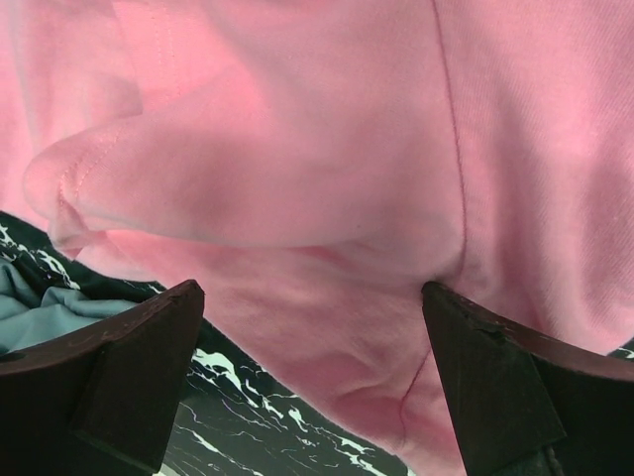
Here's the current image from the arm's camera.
Could you check if point [435, 454] is closer to the camera than 0.3 m? True or false?
true
For point [582, 359] and point [333, 246], whose distance to the camera is larger?
point [333, 246]
Which is nearest the camera out of point [50, 202] and point [581, 321]?
point [581, 321]
Compute the depth of point [300, 114] in camera coordinates. In m, please. Roughly is fine.
0.13
More than 0.044 m between the camera and point [497, 103]? True or false?
true
Next, the distance between point [581, 321] and point [435, 454]. In m, please. Roughly is fine.
0.08
